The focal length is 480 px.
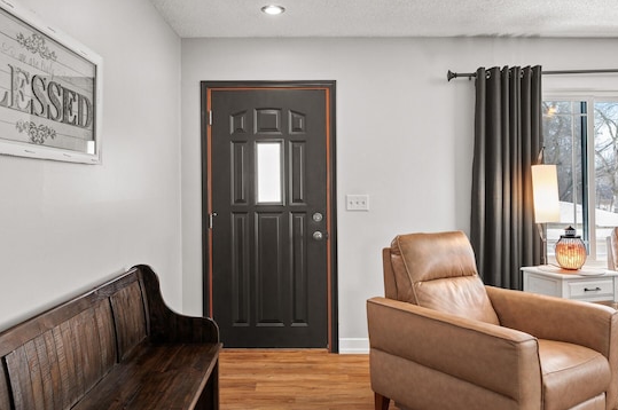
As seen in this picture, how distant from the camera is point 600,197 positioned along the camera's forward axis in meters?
3.83

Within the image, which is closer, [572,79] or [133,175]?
[133,175]

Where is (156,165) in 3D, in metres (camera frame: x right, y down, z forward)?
(-0.99, -0.26, 3.11)

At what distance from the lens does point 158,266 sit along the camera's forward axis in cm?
313

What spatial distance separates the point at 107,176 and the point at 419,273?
168 cm

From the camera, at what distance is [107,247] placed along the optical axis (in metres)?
2.30

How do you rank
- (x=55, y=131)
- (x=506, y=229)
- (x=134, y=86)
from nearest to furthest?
(x=55, y=131) < (x=134, y=86) < (x=506, y=229)

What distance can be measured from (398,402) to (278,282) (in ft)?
4.83

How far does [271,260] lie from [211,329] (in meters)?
1.26

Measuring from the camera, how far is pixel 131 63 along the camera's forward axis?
263cm

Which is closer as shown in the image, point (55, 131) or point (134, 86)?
point (55, 131)

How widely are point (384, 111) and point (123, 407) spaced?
108 inches

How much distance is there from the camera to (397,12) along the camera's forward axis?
3.17 m

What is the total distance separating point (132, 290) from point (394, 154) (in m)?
2.19

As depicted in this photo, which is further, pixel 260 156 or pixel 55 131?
pixel 260 156

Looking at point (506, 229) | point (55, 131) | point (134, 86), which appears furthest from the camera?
point (506, 229)

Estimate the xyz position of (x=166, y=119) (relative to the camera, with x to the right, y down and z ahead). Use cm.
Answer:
(-99, -60, 333)

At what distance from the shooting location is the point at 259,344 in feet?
12.2

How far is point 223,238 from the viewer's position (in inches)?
146

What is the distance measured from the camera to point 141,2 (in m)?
2.80

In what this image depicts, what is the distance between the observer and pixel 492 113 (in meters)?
3.55

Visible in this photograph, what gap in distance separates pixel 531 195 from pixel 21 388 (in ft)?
11.0

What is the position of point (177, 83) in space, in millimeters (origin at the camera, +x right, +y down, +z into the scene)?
(-995, -922, 3602)
